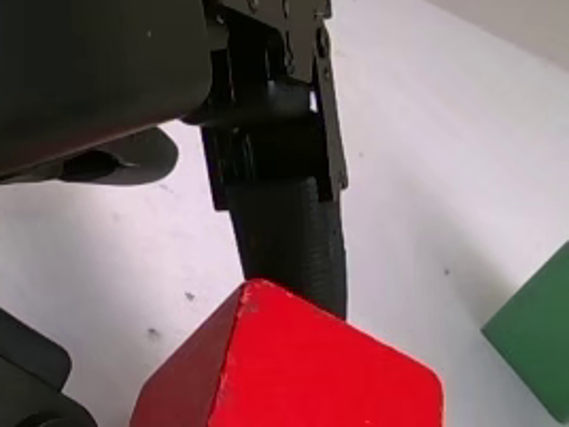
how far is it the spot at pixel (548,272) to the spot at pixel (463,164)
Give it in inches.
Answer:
approx. 5.8 in
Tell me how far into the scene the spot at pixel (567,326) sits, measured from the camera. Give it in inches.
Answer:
approx. 12.2 in
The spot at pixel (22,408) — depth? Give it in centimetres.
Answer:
approx. 8.7 cm
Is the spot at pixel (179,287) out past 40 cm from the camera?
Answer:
no
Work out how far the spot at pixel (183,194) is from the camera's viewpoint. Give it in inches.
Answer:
approx. 10.8 in
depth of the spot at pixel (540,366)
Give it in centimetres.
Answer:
approx. 31.4 cm
